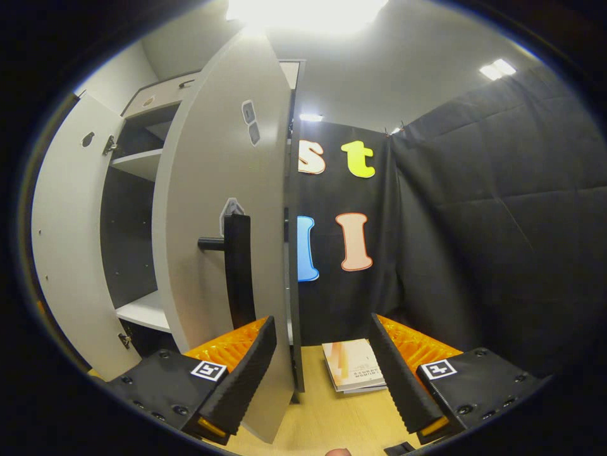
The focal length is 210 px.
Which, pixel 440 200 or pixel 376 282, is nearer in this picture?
pixel 440 200

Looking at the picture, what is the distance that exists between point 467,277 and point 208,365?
879mm

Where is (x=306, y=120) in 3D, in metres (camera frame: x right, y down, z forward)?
(0.008, -0.713, 1.032)

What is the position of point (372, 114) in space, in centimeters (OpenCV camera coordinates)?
(45.6, -89.7, 114.0)

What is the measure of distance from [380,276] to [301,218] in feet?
1.81

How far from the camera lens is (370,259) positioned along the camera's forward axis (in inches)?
37.64

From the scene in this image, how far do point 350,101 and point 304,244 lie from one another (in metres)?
1.16

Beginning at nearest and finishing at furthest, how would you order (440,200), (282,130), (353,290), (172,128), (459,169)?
(172,128), (282,130), (459,169), (440,200), (353,290)

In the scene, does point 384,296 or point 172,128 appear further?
point 384,296

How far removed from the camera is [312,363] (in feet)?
2.16

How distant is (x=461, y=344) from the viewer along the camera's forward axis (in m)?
0.51

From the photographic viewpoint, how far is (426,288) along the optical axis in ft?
2.57

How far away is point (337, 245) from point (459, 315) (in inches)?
26.59

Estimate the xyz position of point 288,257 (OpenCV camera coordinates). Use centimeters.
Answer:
(-2.7, 5.8, 34.5)

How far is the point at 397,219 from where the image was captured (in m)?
1.01

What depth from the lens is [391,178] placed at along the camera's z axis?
104.9 cm

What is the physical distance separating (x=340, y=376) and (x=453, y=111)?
1278mm

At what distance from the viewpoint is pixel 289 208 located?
0.34 metres

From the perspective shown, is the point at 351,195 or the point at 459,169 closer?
the point at 459,169

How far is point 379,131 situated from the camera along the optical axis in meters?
1.15

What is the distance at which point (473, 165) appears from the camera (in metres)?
0.55

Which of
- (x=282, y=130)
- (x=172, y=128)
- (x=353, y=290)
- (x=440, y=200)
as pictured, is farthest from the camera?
(x=353, y=290)

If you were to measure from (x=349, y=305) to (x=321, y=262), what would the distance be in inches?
11.78
